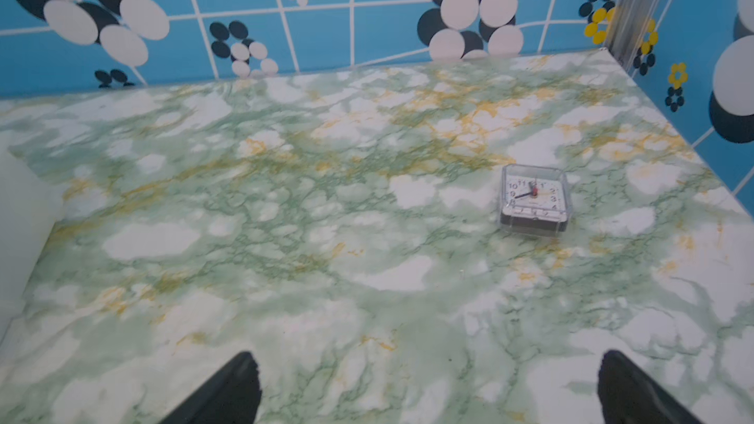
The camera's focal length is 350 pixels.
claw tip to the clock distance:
230 mm
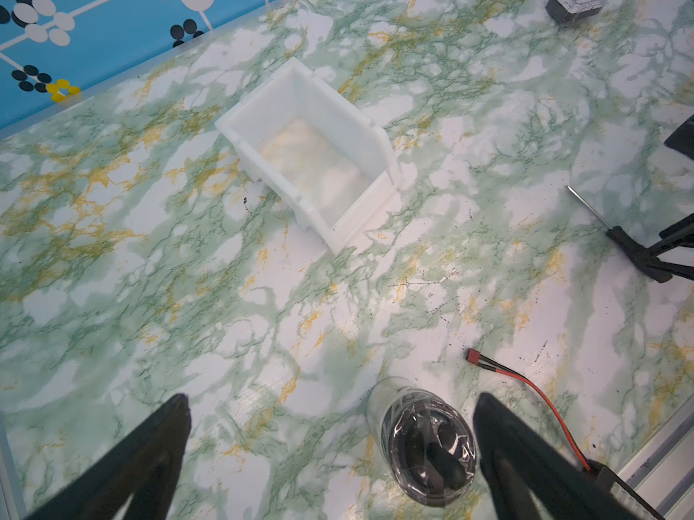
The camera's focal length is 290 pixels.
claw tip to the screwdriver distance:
435 mm
